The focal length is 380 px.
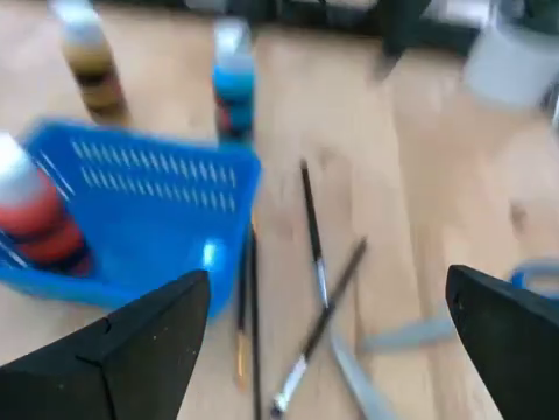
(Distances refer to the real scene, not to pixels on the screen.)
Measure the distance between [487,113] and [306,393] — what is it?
0.356 metres

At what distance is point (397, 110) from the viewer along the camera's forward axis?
397 mm

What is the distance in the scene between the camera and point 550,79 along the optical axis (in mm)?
398

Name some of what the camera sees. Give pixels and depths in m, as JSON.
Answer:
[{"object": "red-and-white bottle", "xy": [16, 191], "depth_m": 0.185}, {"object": "brown bottle", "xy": [91, 64], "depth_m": 0.295}, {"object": "blue bottle", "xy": [233, 85], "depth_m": 0.285}]

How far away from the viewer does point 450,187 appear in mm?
335

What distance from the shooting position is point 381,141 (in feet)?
1.198

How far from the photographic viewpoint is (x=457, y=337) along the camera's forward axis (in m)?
0.251

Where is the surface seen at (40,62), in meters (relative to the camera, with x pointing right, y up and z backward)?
(-0.246, 0.151, -0.393)

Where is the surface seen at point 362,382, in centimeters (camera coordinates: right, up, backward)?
(5.1, -10.6, -22.9)

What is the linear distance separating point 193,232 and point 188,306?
0.196 meters

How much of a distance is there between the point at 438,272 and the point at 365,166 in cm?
11.4

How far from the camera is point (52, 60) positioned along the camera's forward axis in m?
0.398

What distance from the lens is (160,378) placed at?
7.7 centimetres

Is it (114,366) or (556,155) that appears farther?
(556,155)

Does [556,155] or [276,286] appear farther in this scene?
[556,155]

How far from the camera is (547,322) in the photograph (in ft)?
0.224

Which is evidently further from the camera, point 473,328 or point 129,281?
point 129,281

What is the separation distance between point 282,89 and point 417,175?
0.168 metres
